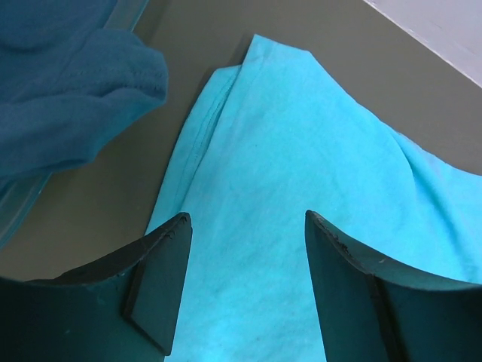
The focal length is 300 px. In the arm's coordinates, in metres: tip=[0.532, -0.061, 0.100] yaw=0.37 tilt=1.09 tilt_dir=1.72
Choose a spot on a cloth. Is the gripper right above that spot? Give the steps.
Cloth: at (276, 145)
Going straight down, the gripper lands at: (210, 223)
Offset right in the image ≈ 0.052 m
Offset up in the image ≈ 0.063 m
Image right, in the arm's axes = (cos(yaw), sin(yaw)) = (cos(0.37), sin(0.37)) = (0.932, 0.362)
Image up, in the arm's axes = (-sin(yaw), cos(yaw)) = (-0.362, 0.932)
Move = offset right × image right + offset up × image up = 0.052 × (0.932, 0.362) + 0.063 × (-0.362, 0.932) = (0.026, 0.078) m
New position = tip + move = (0.532, -0.061) + (0.026, 0.078) = (0.558, 0.017) m
Distance to move = √(0.026² + 0.078²) = 0.082 m
Lined up (within 0.02 m)? 0.082 ≥ 0.02, so no
